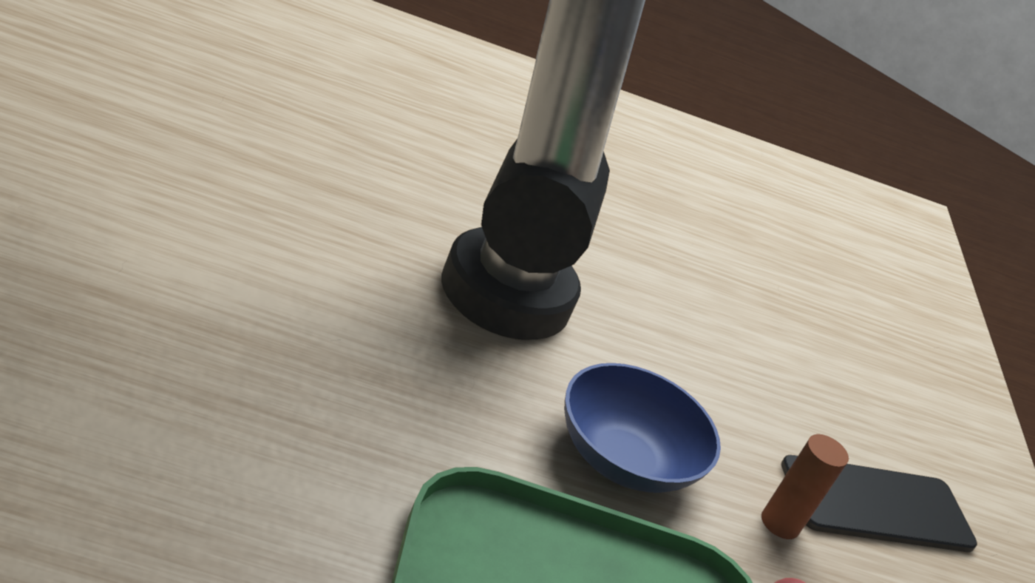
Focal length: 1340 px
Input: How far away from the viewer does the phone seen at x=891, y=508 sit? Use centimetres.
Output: 107.5
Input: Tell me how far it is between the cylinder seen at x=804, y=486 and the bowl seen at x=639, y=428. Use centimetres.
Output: 13.9
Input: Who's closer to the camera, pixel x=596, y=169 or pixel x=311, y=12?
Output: pixel x=596, y=169
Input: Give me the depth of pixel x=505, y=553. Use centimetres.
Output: 90.2
